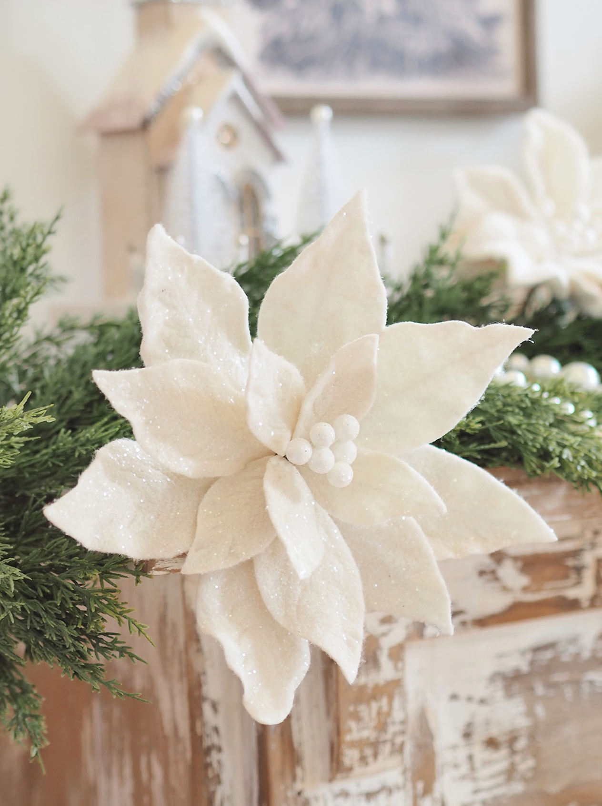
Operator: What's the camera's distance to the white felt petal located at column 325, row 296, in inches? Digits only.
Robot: 19.8
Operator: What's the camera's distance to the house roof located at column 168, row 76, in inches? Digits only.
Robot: 33.2
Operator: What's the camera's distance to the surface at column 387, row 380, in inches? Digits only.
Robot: 19.7
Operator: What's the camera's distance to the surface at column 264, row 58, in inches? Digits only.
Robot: 38.4
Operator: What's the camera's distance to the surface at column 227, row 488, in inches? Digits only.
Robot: 19.5
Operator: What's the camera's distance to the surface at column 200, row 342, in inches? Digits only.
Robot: 19.5
